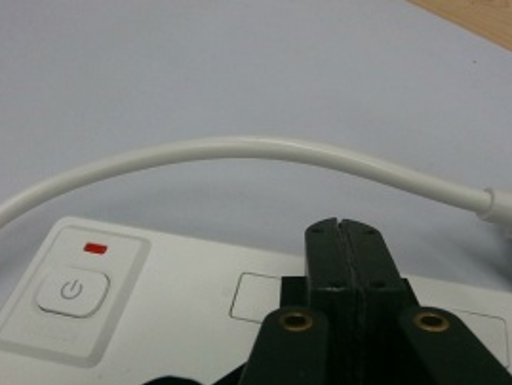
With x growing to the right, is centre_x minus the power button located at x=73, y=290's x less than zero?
No
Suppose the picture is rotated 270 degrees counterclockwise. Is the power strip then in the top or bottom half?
Top
